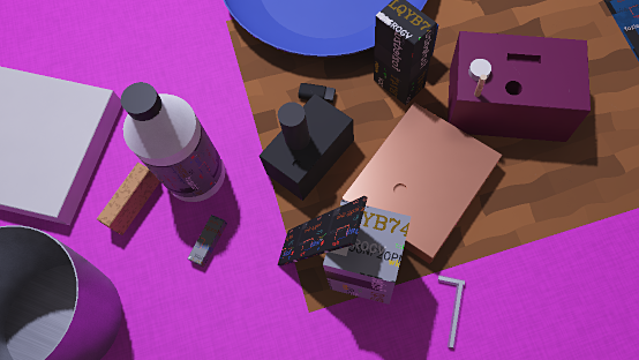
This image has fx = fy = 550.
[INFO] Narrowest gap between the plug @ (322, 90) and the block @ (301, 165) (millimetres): 16
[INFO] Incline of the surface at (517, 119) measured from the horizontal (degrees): 90
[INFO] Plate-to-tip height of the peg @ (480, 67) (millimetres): 9
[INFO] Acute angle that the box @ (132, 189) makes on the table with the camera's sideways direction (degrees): 60
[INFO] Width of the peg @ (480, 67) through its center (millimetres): 22
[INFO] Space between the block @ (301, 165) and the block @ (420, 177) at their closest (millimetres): 35
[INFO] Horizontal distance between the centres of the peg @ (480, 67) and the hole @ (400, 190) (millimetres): 140
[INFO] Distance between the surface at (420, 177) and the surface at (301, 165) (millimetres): 126
